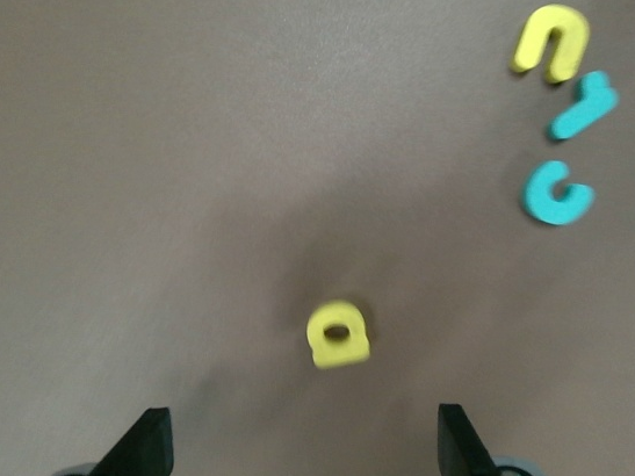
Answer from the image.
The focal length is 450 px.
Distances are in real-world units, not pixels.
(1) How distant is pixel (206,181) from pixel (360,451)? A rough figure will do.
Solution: About 0.14 m apart.
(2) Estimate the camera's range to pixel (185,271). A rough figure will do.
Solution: About 0.19 m from the camera.
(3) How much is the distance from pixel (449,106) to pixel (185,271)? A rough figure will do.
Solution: About 0.13 m apart.
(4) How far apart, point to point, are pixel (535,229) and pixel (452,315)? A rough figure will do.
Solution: My estimate is 0.05 m.
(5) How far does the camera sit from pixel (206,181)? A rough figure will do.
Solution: Roughly 0.19 m.
